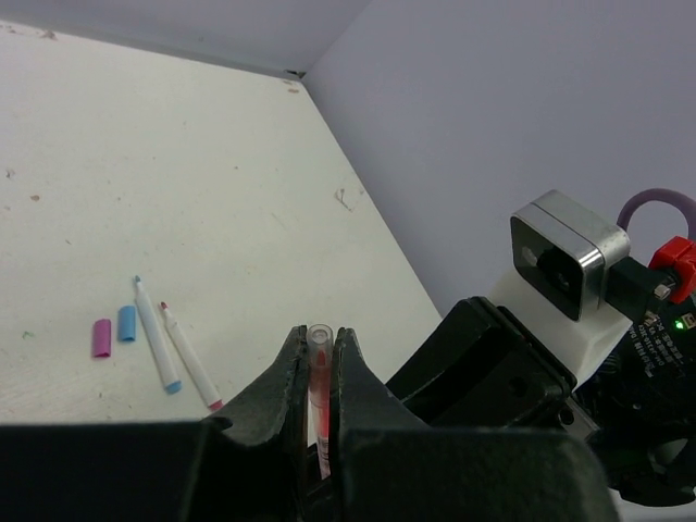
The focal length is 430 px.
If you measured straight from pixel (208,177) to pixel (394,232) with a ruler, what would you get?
41.5 cm
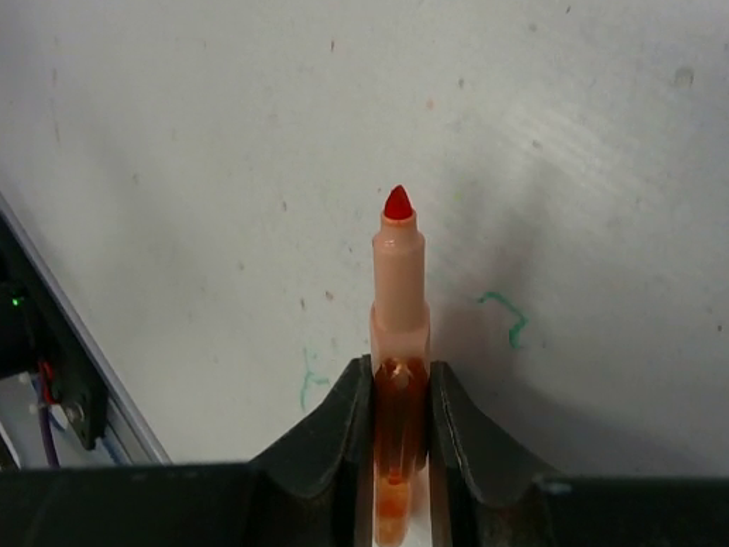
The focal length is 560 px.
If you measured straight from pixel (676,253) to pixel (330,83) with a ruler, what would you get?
10.0 cm
